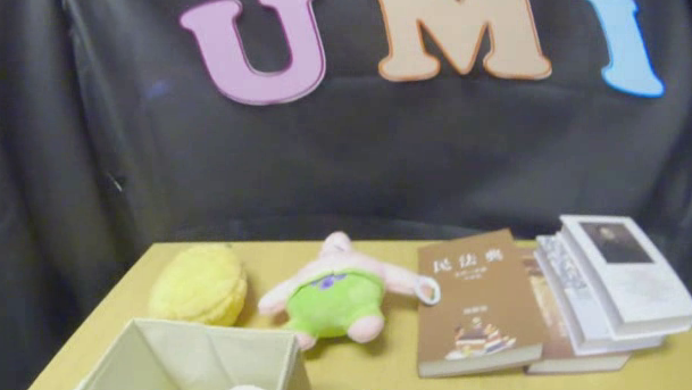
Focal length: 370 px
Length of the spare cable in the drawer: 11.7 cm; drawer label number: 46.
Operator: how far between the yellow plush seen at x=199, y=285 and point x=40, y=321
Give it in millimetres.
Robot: around 568 millimetres
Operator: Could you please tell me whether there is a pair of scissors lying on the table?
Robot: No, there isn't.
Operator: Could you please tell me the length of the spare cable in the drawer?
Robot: 11.7 cm
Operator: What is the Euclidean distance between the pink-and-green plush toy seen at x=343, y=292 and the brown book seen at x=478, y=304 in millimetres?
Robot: around 194 millimetres
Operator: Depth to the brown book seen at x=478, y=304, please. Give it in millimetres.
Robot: around 480 millimetres
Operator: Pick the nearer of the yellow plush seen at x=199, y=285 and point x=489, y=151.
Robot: the yellow plush seen at x=199, y=285
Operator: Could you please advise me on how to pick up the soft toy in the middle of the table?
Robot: Grip it gently around its soft body and lift it straight up.
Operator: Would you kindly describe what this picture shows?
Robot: A yellowish table holds a round yellow plush, a pink-and-green plush toy, several books and a pale open box, with a dark cloth and large colourful letters behind.
